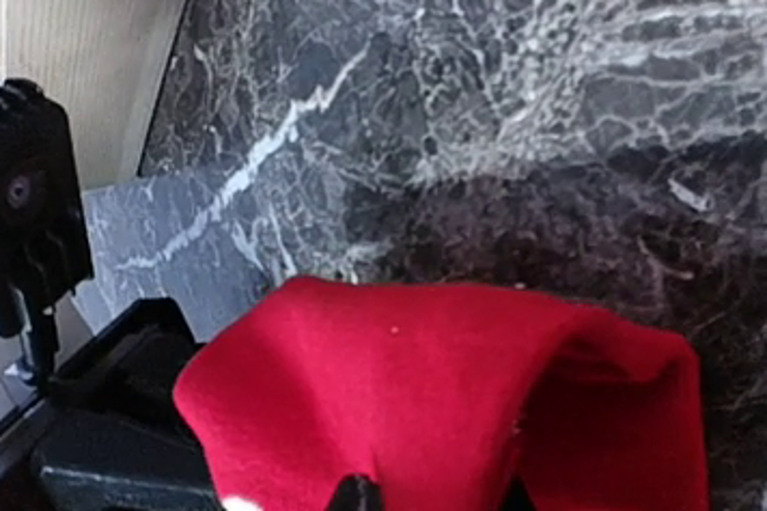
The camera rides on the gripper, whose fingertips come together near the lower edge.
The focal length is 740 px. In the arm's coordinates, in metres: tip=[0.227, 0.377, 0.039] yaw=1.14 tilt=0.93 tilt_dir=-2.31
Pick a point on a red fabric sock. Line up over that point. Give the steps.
Red fabric sock: at (438, 393)
Where the gripper would land: (572, 412)
Offset right in the image ≈ 0.001 m
Offset up in the image ≈ 0.014 m
Image right, in the arm's axes = (cos(yaw), sin(yaw)) = (cos(1.14), sin(1.14)) = (0.418, 0.909)
Image up, in the arm's axes = (-sin(yaw), cos(yaw)) = (-0.909, 0.418)
Move = offset right · image right + offset up · image up = 0.001 · (0.418, 0.909) + 0.014 · (-0.909, 0.418) = (-0.012, 0.007) m
New position = tip + move = (0.227, 0.377) + (-0.012, 0.007) = (0.215, 0.384) m
Length of the move = √((-0.012)² + 0.007²) = 0.014 m
Lined up already (within 0.02 m)? 0.014 < 0.02, so yes
